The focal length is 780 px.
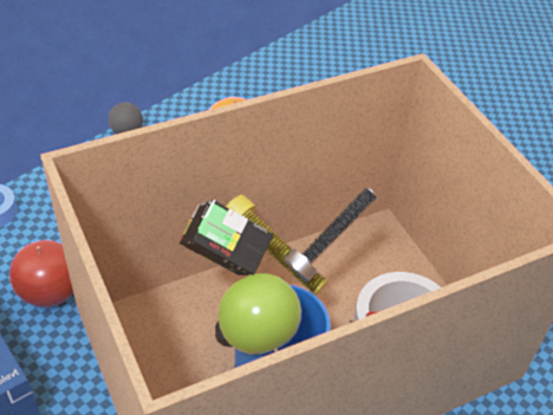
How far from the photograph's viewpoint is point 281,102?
28.62 inches

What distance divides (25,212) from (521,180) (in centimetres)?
55.0

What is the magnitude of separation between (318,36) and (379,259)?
43.2 centimetres

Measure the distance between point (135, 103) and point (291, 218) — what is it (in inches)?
63.20

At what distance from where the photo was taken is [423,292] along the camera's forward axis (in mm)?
798

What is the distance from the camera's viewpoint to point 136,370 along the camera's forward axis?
52.1 cm

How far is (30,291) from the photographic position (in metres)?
0.776

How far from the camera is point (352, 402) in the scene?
0.634 metres

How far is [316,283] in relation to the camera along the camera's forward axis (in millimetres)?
724

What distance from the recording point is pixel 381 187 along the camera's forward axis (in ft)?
2.931

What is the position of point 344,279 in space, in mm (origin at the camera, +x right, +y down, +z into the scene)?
(74, 79, 855)

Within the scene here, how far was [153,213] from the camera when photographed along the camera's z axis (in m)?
0.754

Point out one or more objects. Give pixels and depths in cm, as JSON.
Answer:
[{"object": "ball", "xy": [125, 118], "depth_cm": 96.8}]

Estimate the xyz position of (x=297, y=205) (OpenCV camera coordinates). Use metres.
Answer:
(0.022, -0.003, 0.846)
